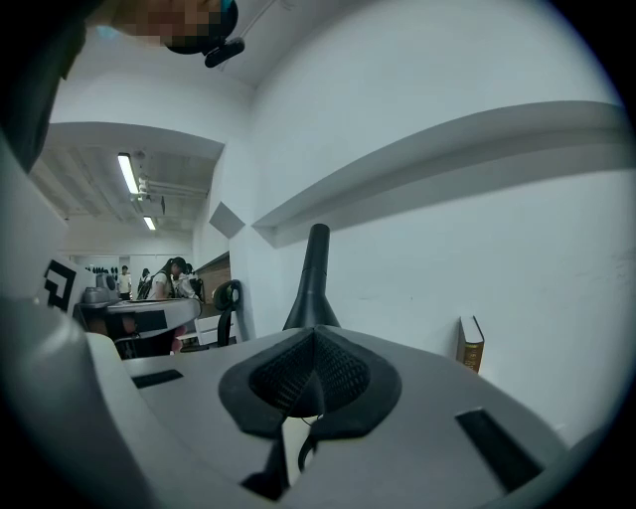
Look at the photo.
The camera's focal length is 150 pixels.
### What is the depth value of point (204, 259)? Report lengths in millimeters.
2563 mm.

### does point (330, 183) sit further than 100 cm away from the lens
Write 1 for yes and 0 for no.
0

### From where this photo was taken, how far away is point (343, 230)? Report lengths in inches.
25.0 in.

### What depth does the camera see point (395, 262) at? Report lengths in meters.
0.488 m.

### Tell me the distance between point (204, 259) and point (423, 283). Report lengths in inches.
132.6 in.

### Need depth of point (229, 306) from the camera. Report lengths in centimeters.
75.7 cm.

